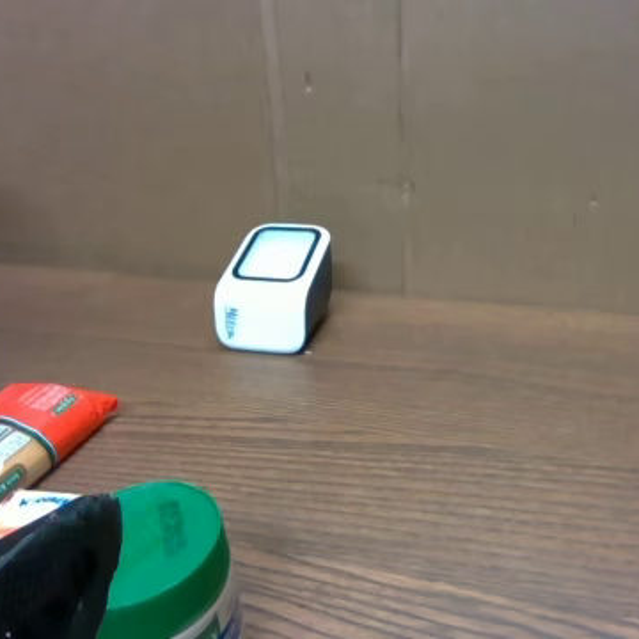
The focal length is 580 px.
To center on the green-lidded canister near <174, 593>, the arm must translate left.
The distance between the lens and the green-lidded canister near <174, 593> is 8.2 inches.
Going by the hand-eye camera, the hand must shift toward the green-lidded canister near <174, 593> down.
